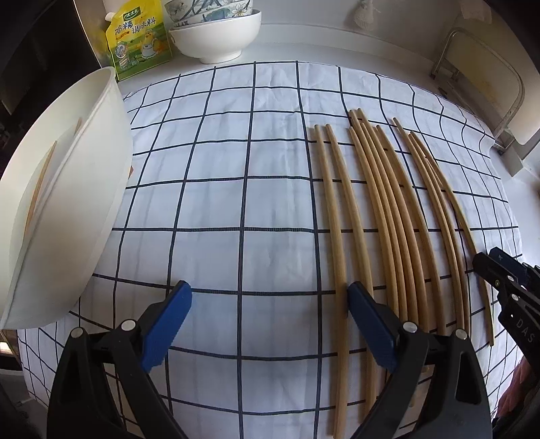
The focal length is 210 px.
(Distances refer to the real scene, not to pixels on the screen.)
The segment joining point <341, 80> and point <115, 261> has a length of 10.9in.
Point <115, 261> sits 4.8in from the camera.
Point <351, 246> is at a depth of 5.0in.
